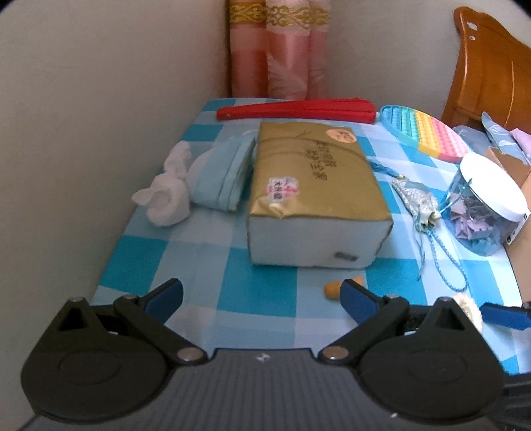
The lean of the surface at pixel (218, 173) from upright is 70°.
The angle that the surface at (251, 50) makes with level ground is 90°.
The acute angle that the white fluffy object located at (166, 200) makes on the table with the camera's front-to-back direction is 5°.
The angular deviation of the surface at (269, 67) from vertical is 1°.
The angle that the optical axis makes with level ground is 46°.
